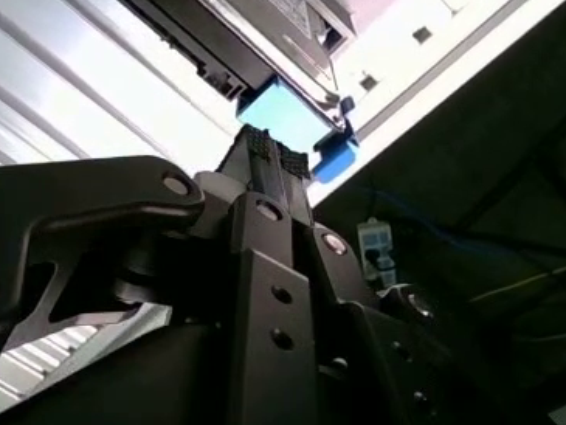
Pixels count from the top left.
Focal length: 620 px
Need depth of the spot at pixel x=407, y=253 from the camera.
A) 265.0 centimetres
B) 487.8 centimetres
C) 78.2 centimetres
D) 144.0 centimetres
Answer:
D) 144.0 centimetres
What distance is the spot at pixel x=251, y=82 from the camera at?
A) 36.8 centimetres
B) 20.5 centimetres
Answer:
B) 20.5 centimetres
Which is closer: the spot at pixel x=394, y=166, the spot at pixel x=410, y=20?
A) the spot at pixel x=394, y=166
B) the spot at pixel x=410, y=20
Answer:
B) the spot at pixel x=410, y=20
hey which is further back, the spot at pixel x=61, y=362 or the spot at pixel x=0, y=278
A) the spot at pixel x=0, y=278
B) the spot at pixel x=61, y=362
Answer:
B) the spot at pixel x=61, y=362
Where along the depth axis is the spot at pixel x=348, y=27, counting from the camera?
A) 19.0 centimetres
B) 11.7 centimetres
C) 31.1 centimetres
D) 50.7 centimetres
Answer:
C) 31.1 centimetres
